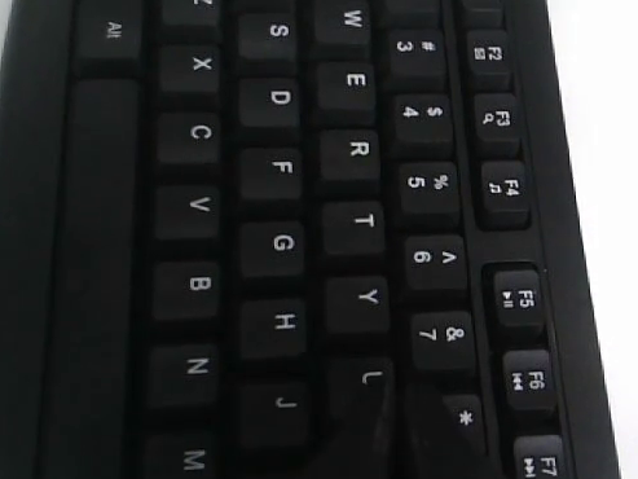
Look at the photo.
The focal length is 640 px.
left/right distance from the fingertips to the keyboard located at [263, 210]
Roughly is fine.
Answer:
3 cm to the left.
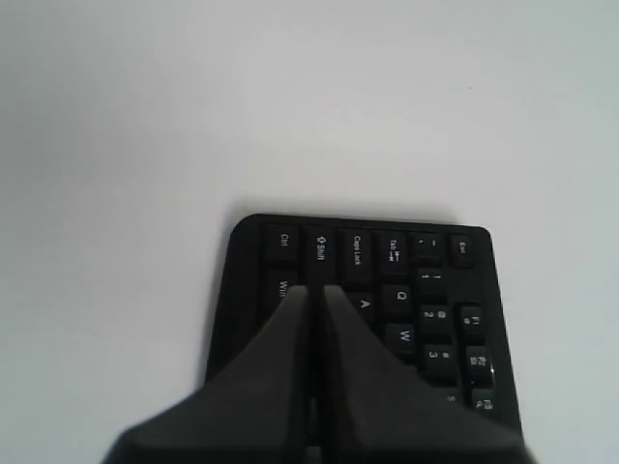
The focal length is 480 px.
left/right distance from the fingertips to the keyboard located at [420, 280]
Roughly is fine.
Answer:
6 cm to the right.
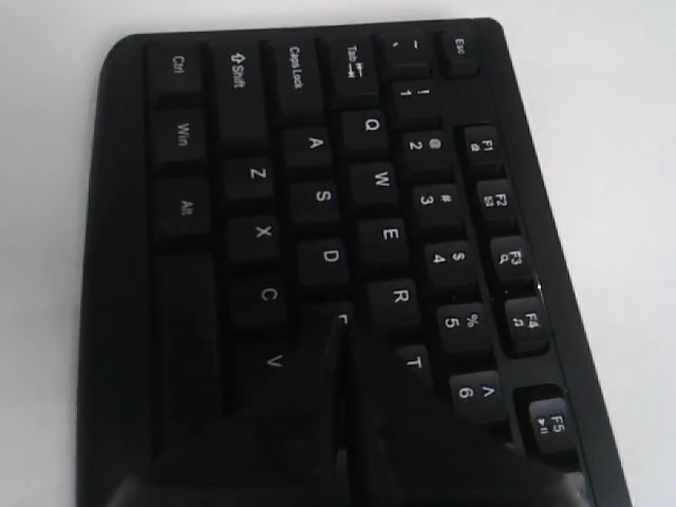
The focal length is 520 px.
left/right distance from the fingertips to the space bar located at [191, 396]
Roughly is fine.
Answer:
4 cm to the left.
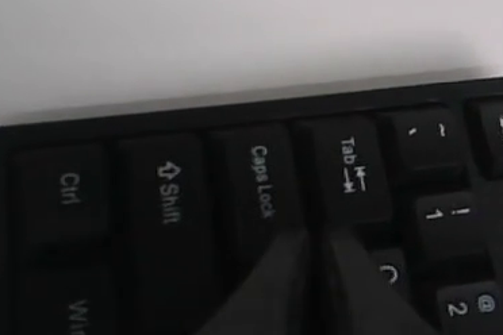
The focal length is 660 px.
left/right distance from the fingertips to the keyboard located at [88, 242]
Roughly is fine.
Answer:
4 cm to the left.
